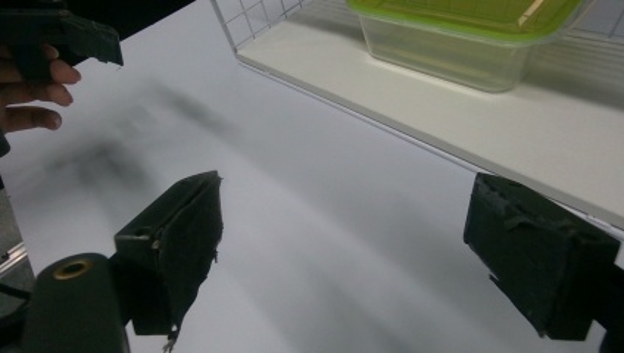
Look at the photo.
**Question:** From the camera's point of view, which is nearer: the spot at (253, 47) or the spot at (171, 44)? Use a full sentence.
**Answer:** For the spot at (253, 47) versus the spot at (171, 44), closer to the camera is the spot at (253, 47).

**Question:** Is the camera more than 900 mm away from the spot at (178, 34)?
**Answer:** nope

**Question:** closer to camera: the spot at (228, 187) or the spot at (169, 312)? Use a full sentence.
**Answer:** Of the spot at (169, 312) and the spot at (228, 187), the one nearer the lens is the spot at (169, 312).

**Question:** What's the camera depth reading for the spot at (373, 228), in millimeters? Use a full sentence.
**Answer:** Seen from the camera, the spot at (373, 228) lies at a depth of 200 mm.

